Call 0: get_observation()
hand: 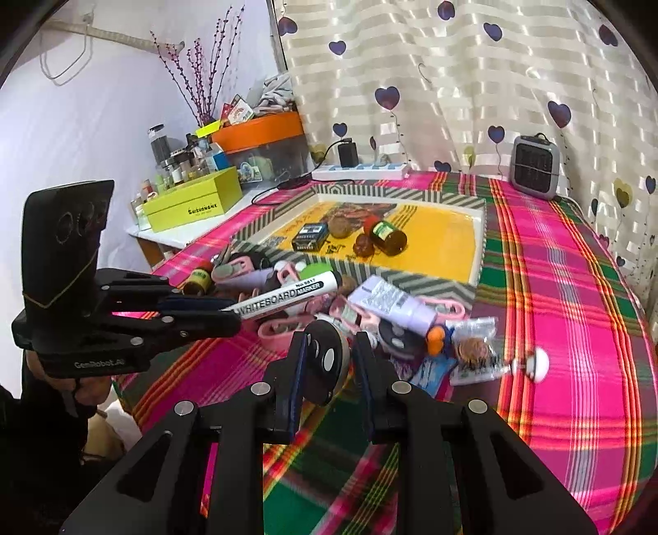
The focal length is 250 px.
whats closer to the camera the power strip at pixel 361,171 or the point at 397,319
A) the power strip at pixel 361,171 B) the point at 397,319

B

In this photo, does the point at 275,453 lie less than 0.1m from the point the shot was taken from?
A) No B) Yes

A

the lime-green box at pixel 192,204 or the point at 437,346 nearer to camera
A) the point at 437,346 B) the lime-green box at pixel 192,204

A

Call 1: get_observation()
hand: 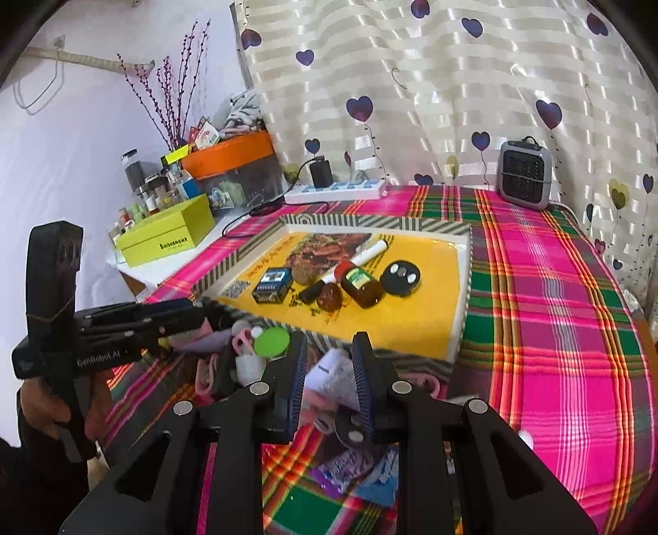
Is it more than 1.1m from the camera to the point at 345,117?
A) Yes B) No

B

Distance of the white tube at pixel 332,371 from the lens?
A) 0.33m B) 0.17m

B

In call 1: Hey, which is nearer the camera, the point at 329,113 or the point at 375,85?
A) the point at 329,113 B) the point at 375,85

B

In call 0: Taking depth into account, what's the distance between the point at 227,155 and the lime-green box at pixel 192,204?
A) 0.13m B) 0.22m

B

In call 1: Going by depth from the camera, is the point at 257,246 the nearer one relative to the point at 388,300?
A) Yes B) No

B

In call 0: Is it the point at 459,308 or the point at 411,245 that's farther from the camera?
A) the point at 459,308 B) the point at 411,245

B

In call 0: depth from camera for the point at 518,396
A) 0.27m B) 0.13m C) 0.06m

B

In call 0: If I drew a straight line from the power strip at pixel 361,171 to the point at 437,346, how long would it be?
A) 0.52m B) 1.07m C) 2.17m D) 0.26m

A

